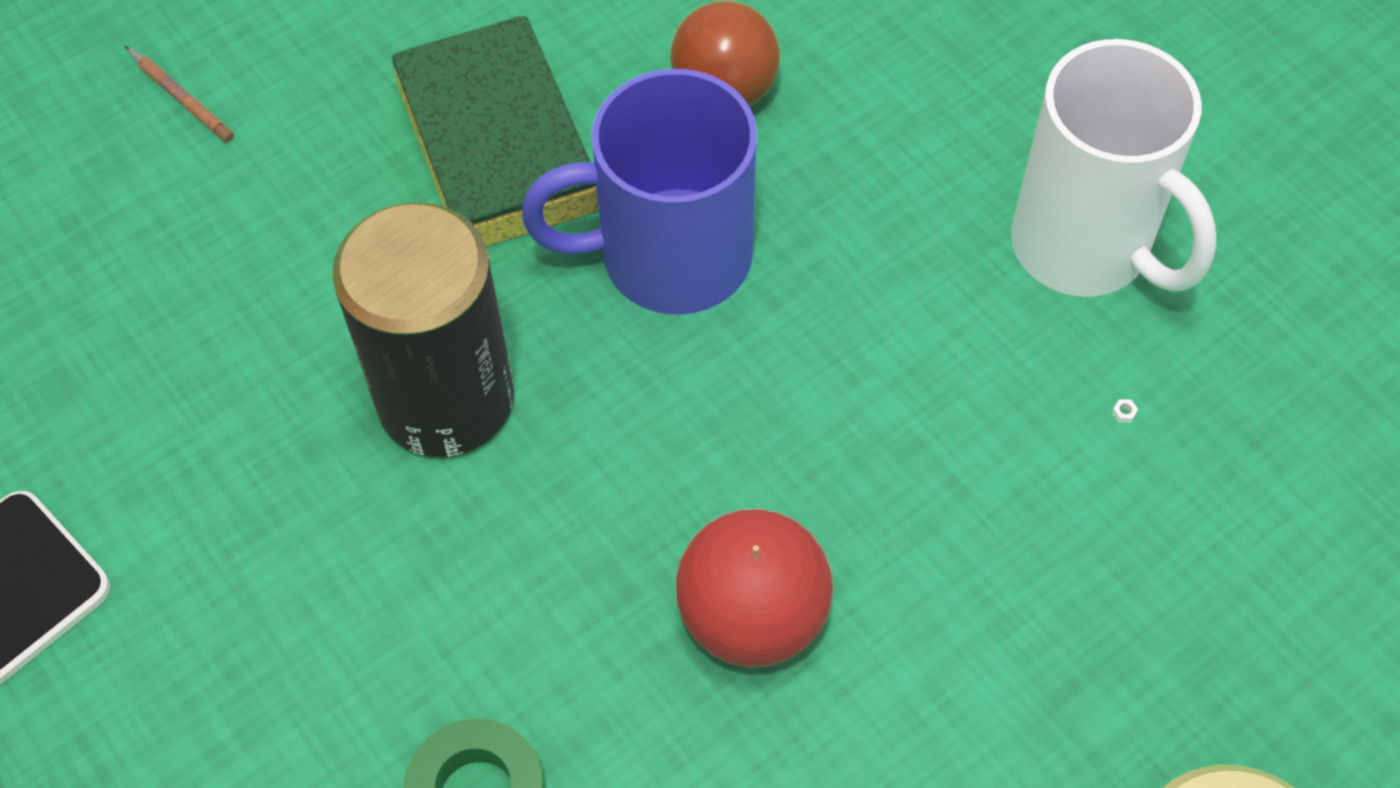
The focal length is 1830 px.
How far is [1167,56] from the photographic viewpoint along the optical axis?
835mm

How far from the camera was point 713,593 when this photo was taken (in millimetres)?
767

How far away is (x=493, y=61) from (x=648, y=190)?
0.11 meters

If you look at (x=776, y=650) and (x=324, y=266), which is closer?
(x=776, y=650)

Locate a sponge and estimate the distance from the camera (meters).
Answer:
(492, 125), 0.922 meters

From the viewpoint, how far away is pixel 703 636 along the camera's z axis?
77.8 cm

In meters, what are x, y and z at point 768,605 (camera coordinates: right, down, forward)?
(0.029, 0.088, 0.763)

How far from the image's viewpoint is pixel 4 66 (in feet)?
3.21

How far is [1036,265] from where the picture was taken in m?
0.90

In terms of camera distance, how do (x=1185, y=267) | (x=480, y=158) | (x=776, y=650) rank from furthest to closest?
(x=480, y=158) > (x=1185, y=267) > (x=776, y=650)

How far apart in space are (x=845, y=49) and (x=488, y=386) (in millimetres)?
295

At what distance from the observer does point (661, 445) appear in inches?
34.06

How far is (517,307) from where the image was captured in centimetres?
90.3

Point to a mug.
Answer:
(665,157)

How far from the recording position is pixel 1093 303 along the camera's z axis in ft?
2.96

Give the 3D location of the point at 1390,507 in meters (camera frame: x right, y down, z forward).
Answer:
(0.320, 0.053, 0.846)

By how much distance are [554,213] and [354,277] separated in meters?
0.17

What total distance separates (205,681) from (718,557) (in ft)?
0.78

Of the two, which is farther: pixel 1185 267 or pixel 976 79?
pixel 976 79
